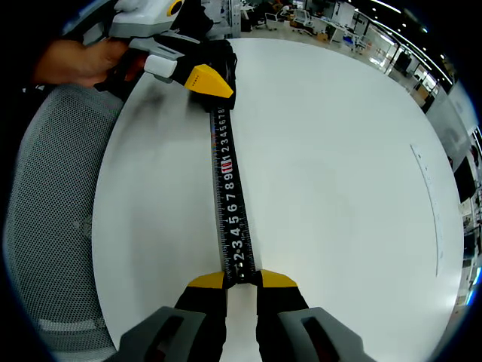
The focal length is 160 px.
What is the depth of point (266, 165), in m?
0.155
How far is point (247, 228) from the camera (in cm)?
11.7
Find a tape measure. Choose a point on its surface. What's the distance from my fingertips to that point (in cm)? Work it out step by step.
Where the fingertips would meet: at (248, 264), depth ≈ 12.5 cm
Tape measure: at (233, 230), depth ≈ 11.6 cm
Forward = object depth - fingertip depth = 11.6 - 12.5 = -0.9 cm
Right of the fingertips ≈ -1.1 cm
Down from the fingertips ≈ -3.3 cm
Straight-line distance = sqrt(forward^2 + right^2 + down^2) = sqrt((-0.9)^2 + (-1.1)^2 + (-3.3)^2) = 3.6 cm
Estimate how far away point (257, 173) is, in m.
0.153
